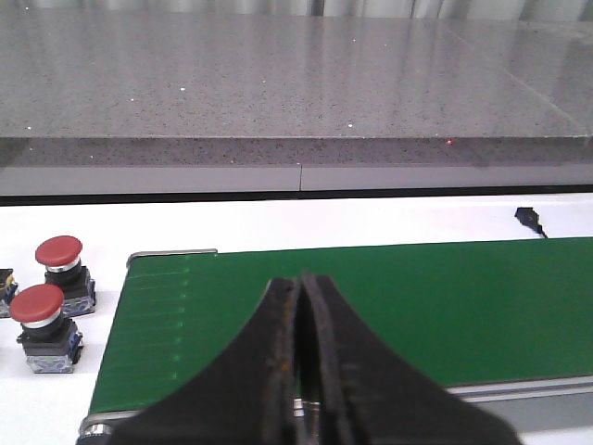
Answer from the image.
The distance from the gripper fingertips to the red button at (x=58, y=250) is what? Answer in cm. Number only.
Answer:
36
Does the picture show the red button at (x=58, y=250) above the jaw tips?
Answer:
yes
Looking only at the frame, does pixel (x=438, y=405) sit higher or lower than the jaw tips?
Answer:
lower
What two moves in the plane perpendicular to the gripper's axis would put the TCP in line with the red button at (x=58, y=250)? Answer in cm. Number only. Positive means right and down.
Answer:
(-21, 11)
